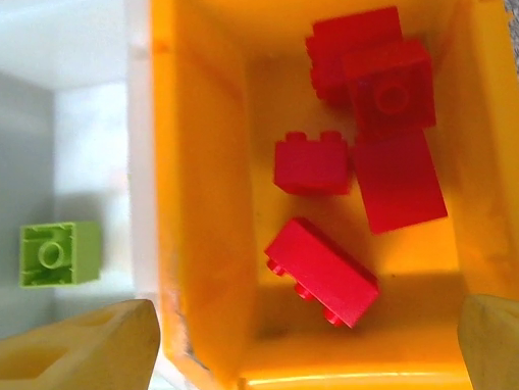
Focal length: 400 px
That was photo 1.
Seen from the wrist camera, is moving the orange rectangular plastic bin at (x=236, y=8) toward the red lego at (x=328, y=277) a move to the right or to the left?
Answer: right
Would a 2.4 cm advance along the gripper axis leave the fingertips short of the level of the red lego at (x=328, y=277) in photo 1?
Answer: yes
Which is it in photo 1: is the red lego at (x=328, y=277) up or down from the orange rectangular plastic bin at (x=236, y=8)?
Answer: down
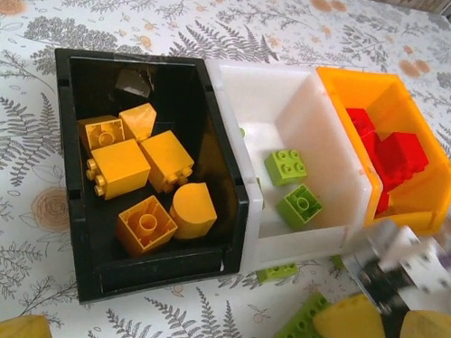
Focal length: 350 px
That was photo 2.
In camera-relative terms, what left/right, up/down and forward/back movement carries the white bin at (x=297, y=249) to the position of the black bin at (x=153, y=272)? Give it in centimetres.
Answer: left by 11 cm, down by 1 cm and back by 5 cm
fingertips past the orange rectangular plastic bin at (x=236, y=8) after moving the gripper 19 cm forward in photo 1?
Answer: yes
